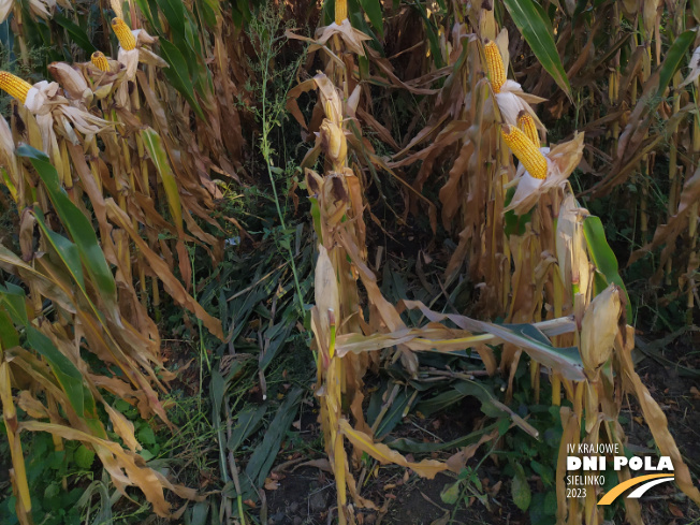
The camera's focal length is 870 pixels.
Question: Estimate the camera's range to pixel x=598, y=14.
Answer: About 230 cm.

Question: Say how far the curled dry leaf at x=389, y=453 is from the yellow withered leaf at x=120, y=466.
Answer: My estimate is 55 cm.

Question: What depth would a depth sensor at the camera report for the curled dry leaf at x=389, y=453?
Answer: Looks like 161 cm.

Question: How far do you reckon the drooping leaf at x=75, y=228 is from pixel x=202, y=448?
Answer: Close to 65 cm.

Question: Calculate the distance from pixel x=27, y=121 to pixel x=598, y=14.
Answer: My estimate is 147 cm.

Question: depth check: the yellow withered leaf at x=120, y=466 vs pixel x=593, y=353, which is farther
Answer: The yellow withered leaf at x=120, y=466.

